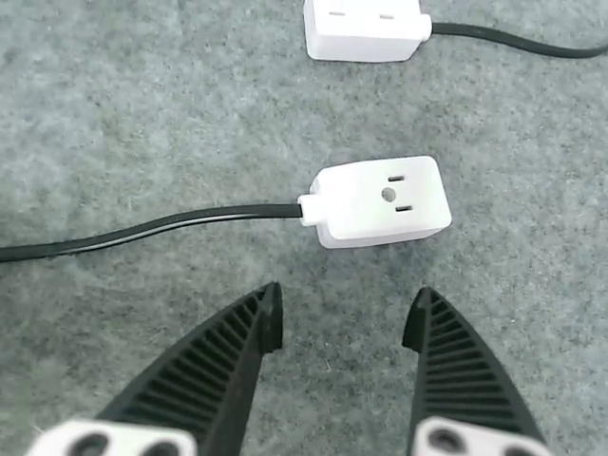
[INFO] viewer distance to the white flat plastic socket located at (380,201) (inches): 6.3
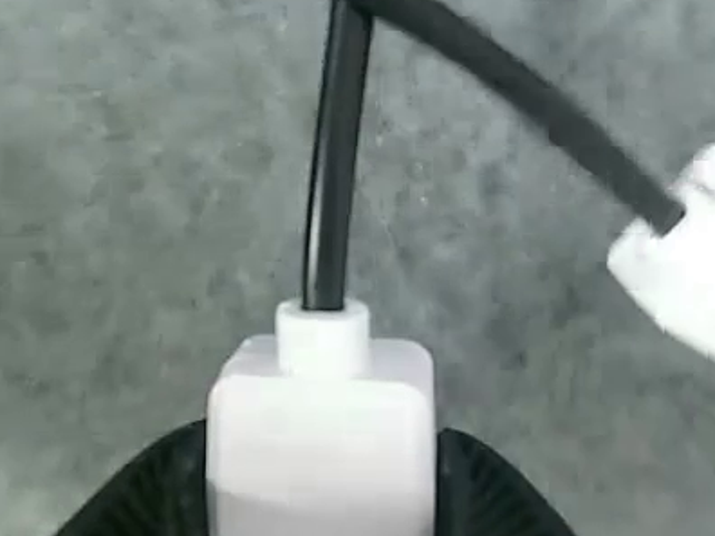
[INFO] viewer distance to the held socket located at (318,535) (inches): 4.4
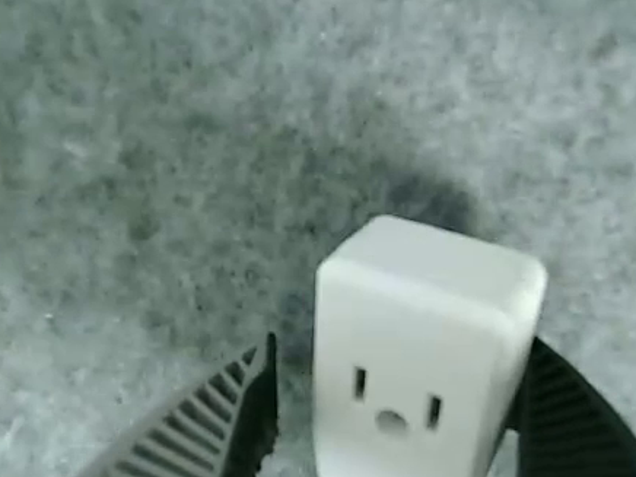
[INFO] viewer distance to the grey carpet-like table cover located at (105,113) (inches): 4.4
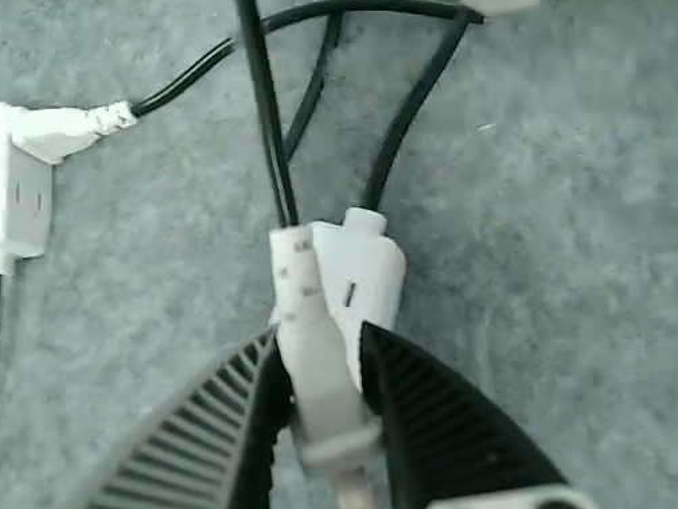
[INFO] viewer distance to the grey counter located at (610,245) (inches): 6.5
